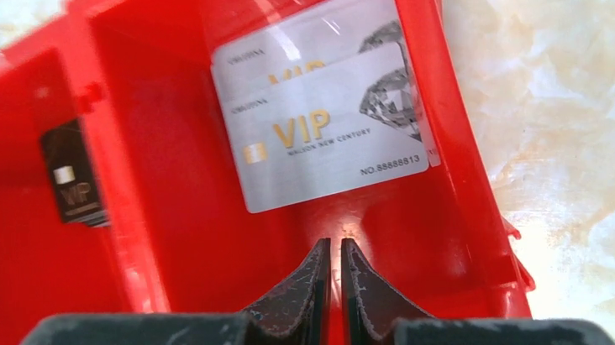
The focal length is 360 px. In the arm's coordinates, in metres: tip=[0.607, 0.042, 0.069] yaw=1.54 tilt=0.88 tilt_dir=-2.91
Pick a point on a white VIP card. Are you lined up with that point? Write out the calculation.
White VIP card: pixel (323, 130)
Spot straight below the gripper: (356, 235)
Error right in the picture ≈ -0.008 m
Error up in the picture ≈ 0.049 m
Picture right, in the arm's axes = (cos(yaw), sin(yaw)) = (cos(1.54), sin(1.54)) = (0.031, 1.000)
Picture up, in the arm's axes = (-sin(yaw), cos(yaw)) = (-1.000, 0.031)
Move = error right · picture right + error up · picture up = -0.008 · (0.031, 1.000) + 0.049 · (-1.000, 0.031) = (-0.049, -0.006) m
New position = tip + move = (0.607, 0.042) + (-0.049, -0.006) = (0.558, 0.036) m
Distance to move = √((-0.049)² + (-0.006)²) = 0.049 m
Lined up (within 0.02 m)? 0.049 ≥ 0.02, so no
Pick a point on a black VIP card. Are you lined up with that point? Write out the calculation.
Black VIP card: pixel (71, 178)
Spot straight below the gripper: (356, 235)
Error right in the picture ≈ -0.160 m
Error up in the picture ≈ 0.028 m
Picture right, in the arm's axes = (cos(yaw), sin(yaw)) = (cos(1.54), sin(1.54)) = (0.031, 1.000)
Picture up, in the arm's axes = (-sin(yaw), cos(yaw)) = (-1.000, 0.031)
Move = error right · picture right + error up · picture up = -0.160 · (0.031, 1.000) + 0.028 · (-1.000, 0.031) = (-0.033, -0.159) m
New position = tip + move = (0.607, 0.042) + (-0.033, -0.159) = (0.574, -0.117) m
Distance to move = √((-0.033)² + (-0.159)²) = 0.162 m
Lined up (within 0.02 m)? 0.162 ≥ 0.02, so no
